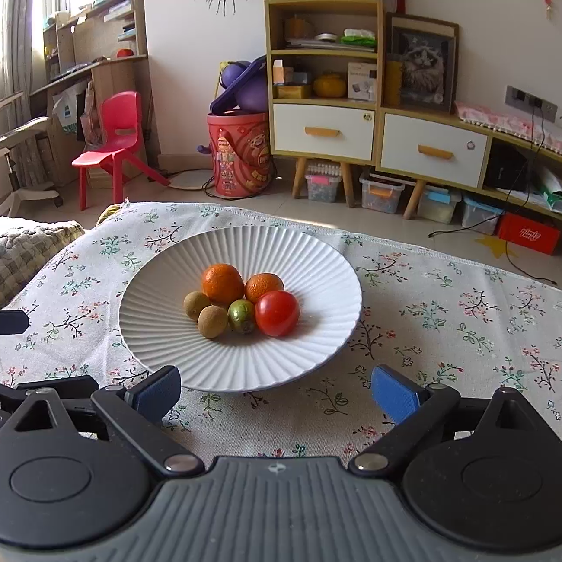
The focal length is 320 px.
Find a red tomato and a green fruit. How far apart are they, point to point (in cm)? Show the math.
Red tomato: pixel (277, 311), depth: about 25.0 cm
Green fruit: pixel (241, 313), depth: about 26.3 cm
Gap across the image: about 3.0 cm
Depth gap = 26.3 - 25.0 = 1.3 cm
Straight-line distance = sqrt(gap across the image^2 + depth gap^2) = sqrt(3.0^2 + 1.3^2) = 3.3 cm
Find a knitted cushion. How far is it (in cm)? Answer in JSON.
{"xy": [8, 250], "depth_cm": 35.0}
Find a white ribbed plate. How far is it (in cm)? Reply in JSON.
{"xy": [157, 330], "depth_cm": 25.4}
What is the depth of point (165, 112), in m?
1.410
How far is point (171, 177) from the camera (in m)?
1.489
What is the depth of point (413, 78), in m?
0.932
